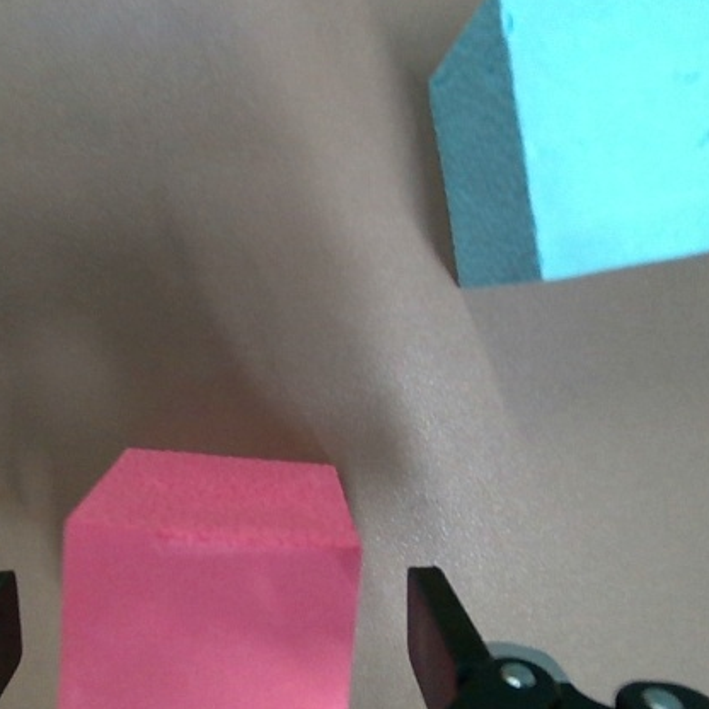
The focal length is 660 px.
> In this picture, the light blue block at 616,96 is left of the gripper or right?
right
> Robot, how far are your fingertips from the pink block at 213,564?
3.8 centimetres
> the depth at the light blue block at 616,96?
12.5 centimetres
